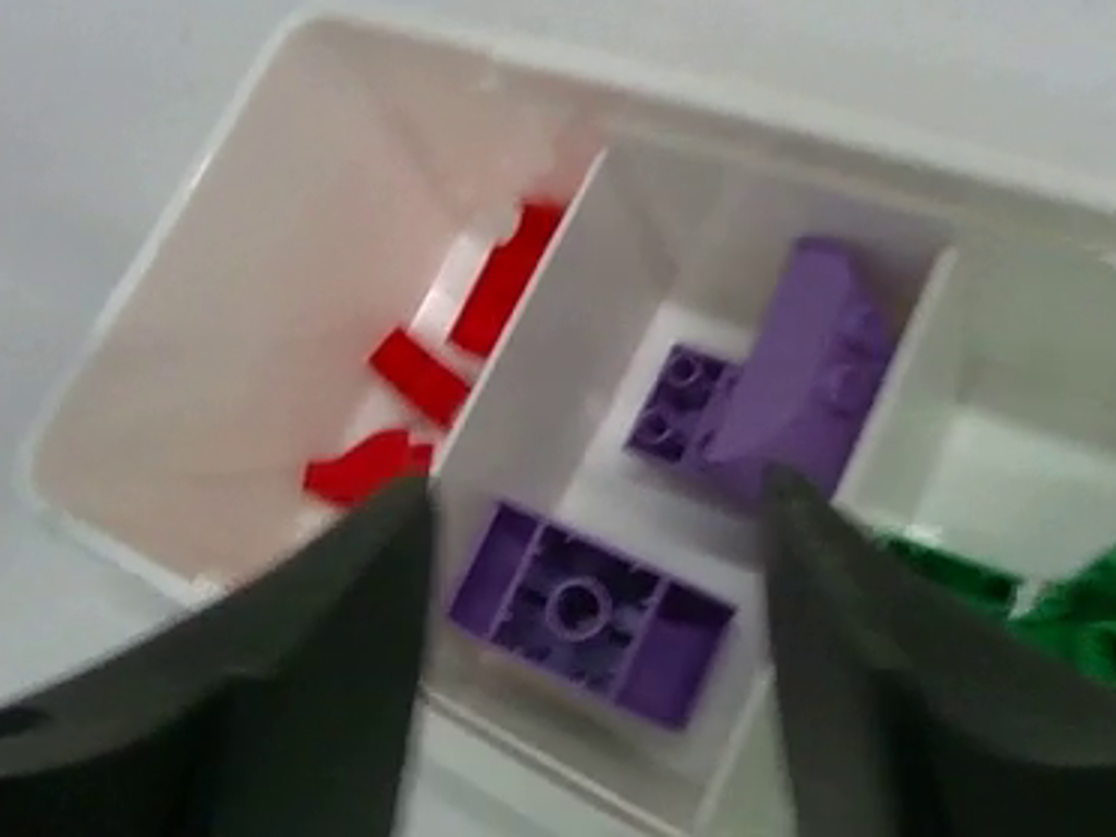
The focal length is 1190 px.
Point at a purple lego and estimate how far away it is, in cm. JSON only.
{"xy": [556, 601], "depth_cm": 25.3}
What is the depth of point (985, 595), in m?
0.252
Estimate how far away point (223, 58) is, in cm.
43.3
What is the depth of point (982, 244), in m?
0.239
